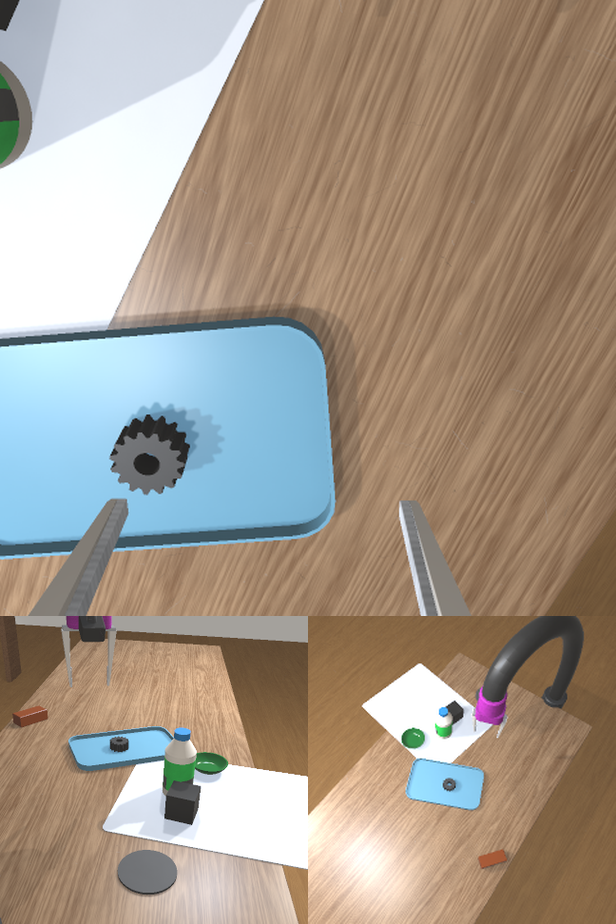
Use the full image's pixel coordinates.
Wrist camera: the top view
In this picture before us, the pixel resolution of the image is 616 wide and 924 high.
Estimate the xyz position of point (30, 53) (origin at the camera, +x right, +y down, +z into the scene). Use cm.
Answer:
(-13.6, -12.5, 27.6)

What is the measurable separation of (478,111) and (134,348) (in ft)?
0.744

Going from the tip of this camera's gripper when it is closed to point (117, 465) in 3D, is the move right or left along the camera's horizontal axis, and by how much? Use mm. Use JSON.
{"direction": "left", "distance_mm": 101}

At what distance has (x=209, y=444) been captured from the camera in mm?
351

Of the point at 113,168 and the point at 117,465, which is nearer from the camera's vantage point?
the point at 113,168

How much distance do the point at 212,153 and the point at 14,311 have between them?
14.5 cm

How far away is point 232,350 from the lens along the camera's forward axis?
329mm

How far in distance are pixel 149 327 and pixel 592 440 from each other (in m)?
0.280

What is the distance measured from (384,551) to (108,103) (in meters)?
0.325

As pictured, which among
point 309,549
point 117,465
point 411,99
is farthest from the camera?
point 309,549

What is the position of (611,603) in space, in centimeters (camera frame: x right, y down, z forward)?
(71.3, 69.6, 136.1)

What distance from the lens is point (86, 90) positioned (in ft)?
0.926

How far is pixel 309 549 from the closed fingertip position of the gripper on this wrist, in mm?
280

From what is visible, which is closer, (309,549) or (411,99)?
(411,99)

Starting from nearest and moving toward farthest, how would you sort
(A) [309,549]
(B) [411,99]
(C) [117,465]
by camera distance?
(B) [411,99], (C) [117,465], (A) [309,549]

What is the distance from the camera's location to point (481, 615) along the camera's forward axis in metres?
0.410

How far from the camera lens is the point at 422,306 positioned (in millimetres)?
328

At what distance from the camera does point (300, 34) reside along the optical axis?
27.8 centimetres

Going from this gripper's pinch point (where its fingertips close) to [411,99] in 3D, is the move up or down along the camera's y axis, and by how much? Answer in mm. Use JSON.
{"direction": "up", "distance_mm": 151}

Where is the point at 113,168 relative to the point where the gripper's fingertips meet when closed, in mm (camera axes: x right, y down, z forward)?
(-91, -119, 163)

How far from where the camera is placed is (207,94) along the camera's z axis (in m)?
0.284

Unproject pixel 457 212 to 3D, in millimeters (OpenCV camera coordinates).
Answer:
(80, -52, 310)

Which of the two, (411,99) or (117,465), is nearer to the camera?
(411,99)

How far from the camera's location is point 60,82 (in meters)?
0.281

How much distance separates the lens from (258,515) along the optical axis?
0.370 meters

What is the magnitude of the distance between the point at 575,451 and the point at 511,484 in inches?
1.77

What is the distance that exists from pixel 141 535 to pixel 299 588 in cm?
11.6
